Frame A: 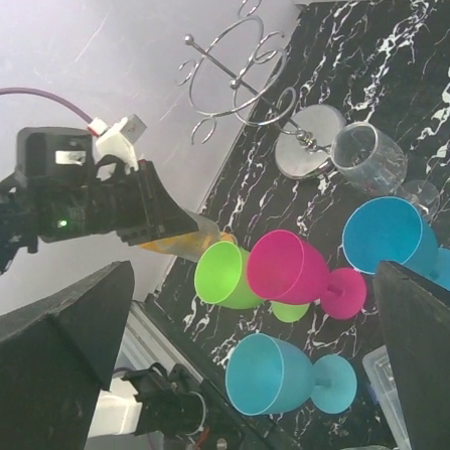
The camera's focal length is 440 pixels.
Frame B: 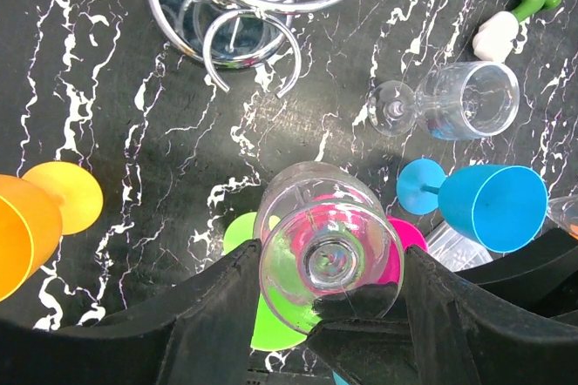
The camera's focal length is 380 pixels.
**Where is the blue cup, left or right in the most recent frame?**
Right

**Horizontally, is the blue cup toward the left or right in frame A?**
Right

